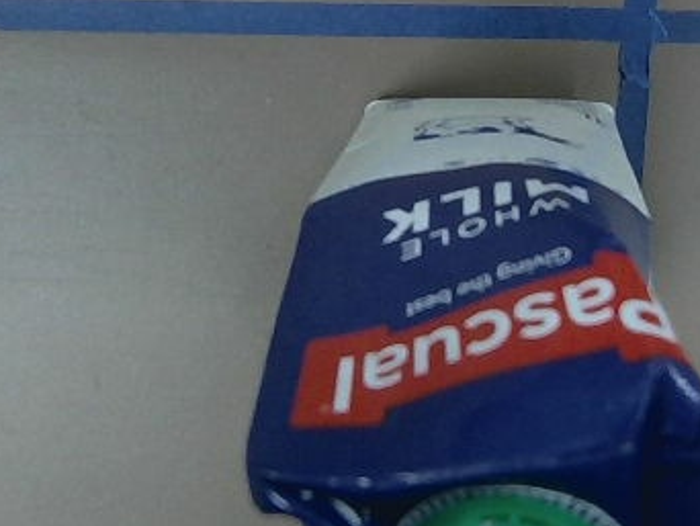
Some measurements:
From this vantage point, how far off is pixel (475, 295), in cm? 15.3
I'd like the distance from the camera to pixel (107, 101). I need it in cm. 29.8
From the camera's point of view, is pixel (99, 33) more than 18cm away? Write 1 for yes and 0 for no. 1
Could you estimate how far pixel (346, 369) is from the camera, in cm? 14.3
